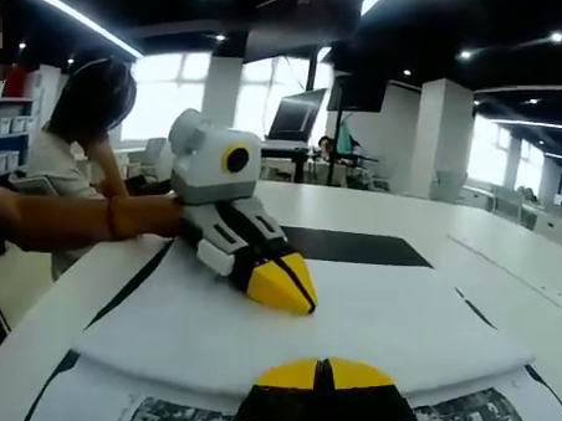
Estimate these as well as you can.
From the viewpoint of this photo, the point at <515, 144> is four hundred six centimetres away.
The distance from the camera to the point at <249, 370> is twelve centimetres.
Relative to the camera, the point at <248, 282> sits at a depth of nineteen centimetres.
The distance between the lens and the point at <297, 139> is ninety-eight centimetres.
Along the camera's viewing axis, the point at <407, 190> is four hundred forty-six centimetres out.
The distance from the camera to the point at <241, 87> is four hundred forty centimetres.
